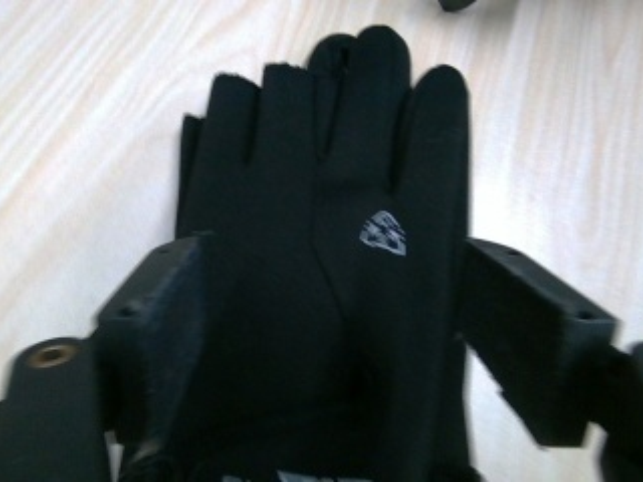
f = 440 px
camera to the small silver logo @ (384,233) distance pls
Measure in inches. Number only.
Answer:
6.6
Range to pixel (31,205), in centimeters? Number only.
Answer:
15.9
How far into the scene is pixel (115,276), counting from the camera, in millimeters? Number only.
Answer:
154
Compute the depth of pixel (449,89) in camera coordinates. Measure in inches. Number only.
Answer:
8.0
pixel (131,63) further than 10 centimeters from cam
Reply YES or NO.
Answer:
YES
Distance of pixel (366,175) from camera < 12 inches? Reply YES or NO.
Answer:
YES
